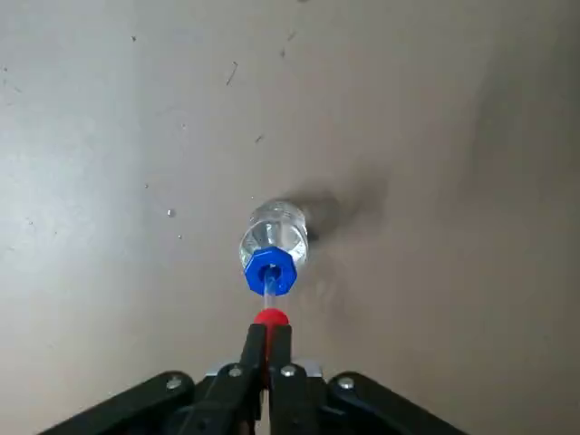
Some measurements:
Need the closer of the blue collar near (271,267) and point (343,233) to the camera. The blue collar near (271,267)
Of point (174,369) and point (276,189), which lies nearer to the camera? Point (276,189)
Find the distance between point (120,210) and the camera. ~339 mm
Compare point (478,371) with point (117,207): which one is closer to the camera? Point (117,207)
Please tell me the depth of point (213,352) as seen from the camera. ~391 mm
